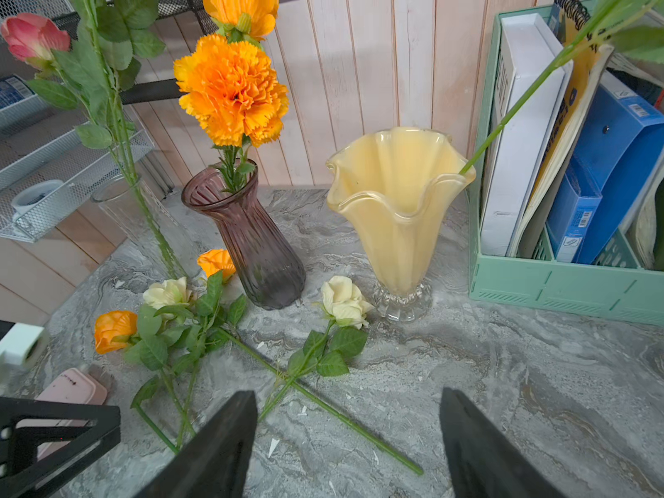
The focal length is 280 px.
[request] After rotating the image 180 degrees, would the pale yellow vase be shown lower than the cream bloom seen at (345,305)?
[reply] yes
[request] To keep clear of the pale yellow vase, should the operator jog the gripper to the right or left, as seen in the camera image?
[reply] left
